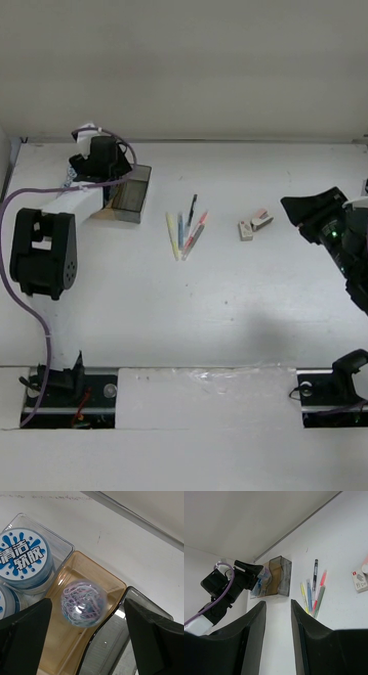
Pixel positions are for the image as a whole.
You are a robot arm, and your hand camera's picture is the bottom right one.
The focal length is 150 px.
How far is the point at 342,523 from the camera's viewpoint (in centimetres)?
46.9

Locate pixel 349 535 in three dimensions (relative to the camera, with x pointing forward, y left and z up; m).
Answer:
(0.436, -0.217, 0.140)

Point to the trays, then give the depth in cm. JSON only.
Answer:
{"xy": [279, 581], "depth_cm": 59.6}

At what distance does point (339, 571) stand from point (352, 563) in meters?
0.043

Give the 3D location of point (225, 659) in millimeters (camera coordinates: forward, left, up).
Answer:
(55, 18, -27)

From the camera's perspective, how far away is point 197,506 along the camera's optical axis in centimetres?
62.2

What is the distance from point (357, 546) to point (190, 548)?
0.874 m

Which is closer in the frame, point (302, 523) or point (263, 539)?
point (302, 523)

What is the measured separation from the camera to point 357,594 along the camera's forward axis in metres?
0.374

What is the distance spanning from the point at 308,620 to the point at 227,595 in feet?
1.424

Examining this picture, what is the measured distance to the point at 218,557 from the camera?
97.2 cm

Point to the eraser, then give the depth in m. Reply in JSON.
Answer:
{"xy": [360, 581], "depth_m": 0.360}

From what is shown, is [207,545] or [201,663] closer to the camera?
[201,663]

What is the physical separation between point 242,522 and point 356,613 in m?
0.596

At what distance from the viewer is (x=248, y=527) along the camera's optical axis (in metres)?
0.724

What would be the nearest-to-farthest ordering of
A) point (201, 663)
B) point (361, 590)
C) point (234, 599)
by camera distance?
point (201, 663) < point (361, 590) < point (234, 599)

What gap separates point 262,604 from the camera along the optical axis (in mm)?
131

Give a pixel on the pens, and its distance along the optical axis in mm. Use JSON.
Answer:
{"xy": [313, 592], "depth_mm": 496}

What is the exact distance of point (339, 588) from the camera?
1.379ft

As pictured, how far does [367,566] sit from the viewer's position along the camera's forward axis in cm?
34.5
